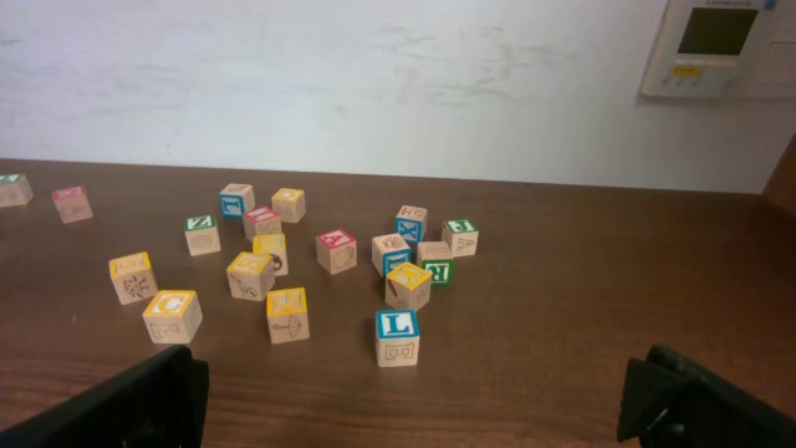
Operator: Which side of the cube at (131, 268) would I tap, right or left as seen in the image, to move it farther from the yellow block at (286, 303)?
Robot: right
Operator: In image pixel coordinates, with x growing rightward, does the cube at (131, 268) have a smaller x value than the yellow block at (286, 303)?
Robot: yes
